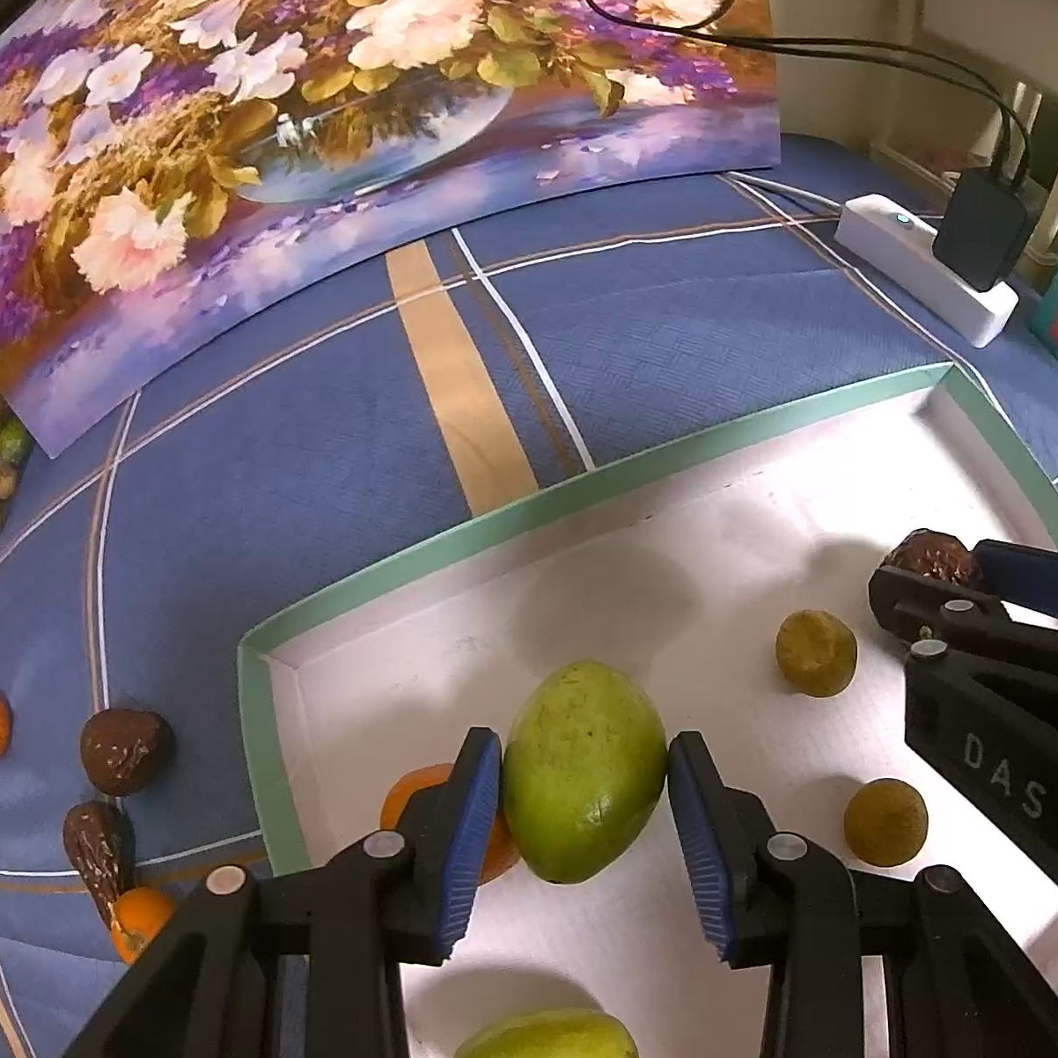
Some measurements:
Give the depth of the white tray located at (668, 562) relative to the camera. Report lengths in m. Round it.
approximately 0.17 m
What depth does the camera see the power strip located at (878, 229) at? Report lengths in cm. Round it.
approximately 22 cm
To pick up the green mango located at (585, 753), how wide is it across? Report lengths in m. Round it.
approximately 0.03 m
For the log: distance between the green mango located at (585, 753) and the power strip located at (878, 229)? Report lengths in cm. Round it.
approximately 32 cm
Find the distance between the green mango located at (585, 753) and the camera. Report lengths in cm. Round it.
approximately 10 cm
